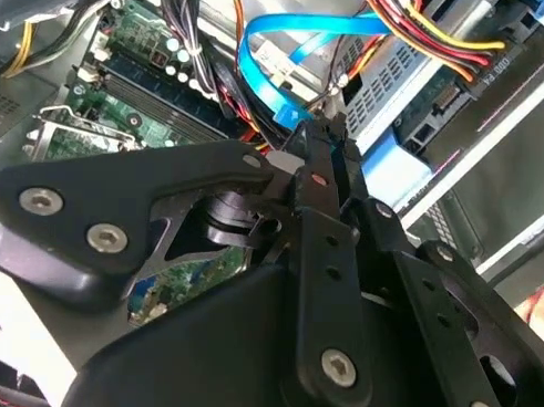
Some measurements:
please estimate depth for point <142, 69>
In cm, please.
30.1 cm

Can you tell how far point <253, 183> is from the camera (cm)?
10.8 cm

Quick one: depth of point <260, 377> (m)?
0.065 m

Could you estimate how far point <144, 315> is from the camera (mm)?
419 mm

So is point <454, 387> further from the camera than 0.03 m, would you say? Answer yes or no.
Yes

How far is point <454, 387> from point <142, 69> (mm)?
287 mm

